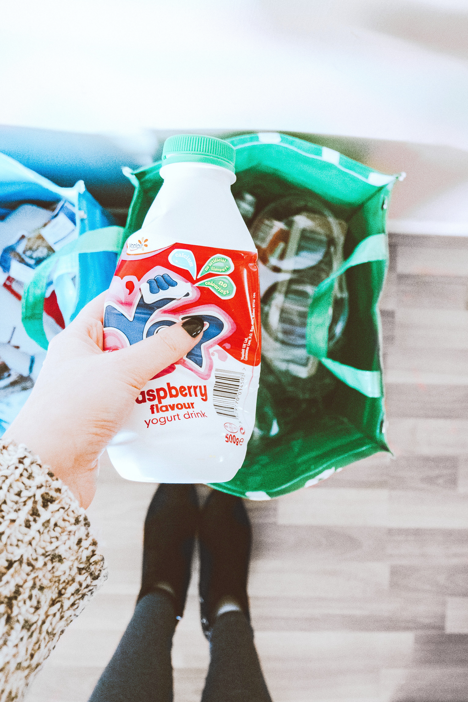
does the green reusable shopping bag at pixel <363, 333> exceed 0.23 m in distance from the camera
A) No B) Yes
B) Yes
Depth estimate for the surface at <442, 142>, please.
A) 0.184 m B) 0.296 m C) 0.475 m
C) 0.475 m
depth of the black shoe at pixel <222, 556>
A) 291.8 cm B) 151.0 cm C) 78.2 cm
C) 78.2 cm
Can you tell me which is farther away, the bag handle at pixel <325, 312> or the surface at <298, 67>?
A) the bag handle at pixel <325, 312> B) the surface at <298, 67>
A) the bag handle at pixel <325, 312>
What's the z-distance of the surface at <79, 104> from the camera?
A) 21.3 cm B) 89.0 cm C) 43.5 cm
C) 43.5 cm
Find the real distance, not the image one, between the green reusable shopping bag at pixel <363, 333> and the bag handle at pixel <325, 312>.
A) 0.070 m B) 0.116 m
B) 0.116 m
